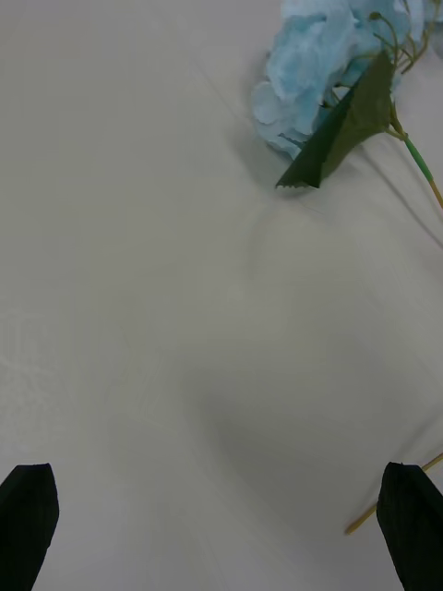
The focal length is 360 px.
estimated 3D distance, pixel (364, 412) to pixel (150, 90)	10 inches
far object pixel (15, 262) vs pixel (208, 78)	Pixel (208, 78)
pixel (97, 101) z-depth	10 inches
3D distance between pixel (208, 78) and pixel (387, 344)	9 inches
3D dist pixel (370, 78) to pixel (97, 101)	7 inches
